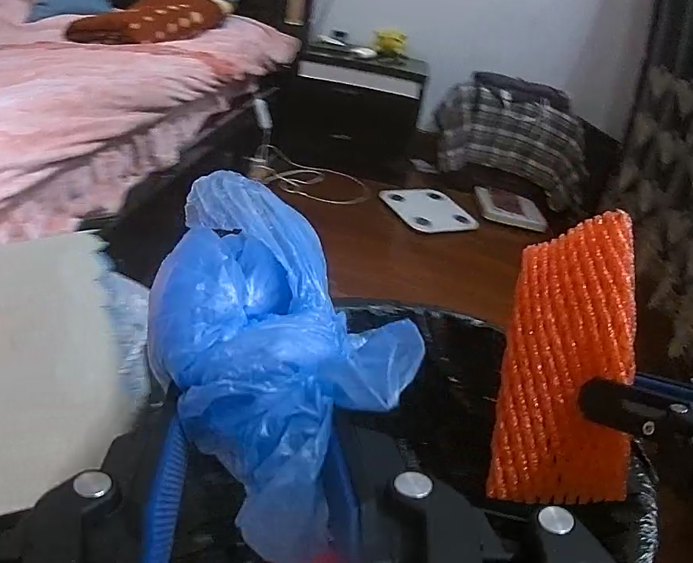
Q1. What is the depth value of the surface at (237,1)? Answer in m.
A1. 1.75 metres

Q2. Is it more than 4 metres from the camera to the surface at (318,70)?
A2. No

Q3. Find the distance between the surface at (484,185) and the surface at (567,483). Answer in m.
A3. 1.91 metres

Q4. From this vantage point, how far off is the surface at (489,411)? Answer in m.
A4. 0.40 metres

Q5. how far away is the surface at (345,178) from the surface at (237,1)
Answer in m.
A5. 0.89 metres

Q6. Check whether the distance from the camera to the surface at (345,178) exceeds 1.2 metres.
A6. Yes

Q7. Give me the depth of the surface at (484,185). Answer in m.
A7. 1.96 metres

Q8. Determine whether the surface at (567,483) is positioned farther from the camera than the surface at (444,156).
A8. No

